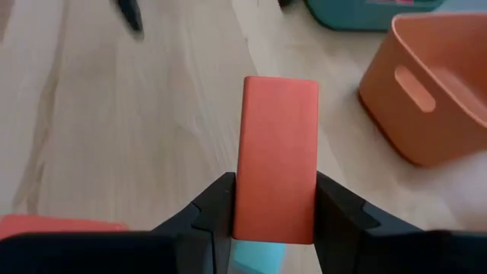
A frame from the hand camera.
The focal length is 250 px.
The depth of the orange block at column 276, row 171 is 9 cm.
The true width of the orange block at column 276, row 171 is 3 cm.
Along its longest axis, the orange block at column 276, row 171 measures 6 cm.
